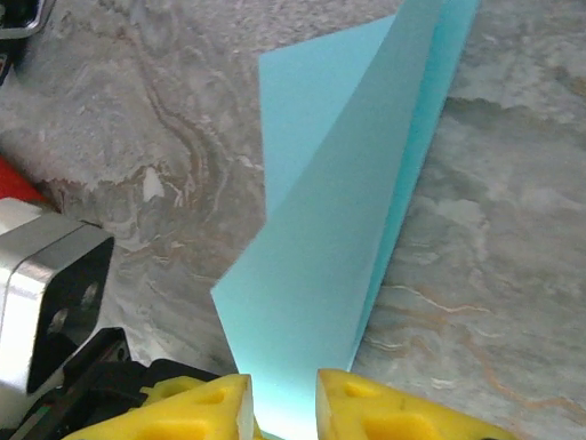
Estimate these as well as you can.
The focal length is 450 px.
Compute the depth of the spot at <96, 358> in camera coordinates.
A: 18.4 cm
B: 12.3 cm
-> A
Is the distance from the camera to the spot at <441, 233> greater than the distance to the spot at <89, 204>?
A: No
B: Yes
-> A
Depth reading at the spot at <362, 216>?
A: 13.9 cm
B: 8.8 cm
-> A
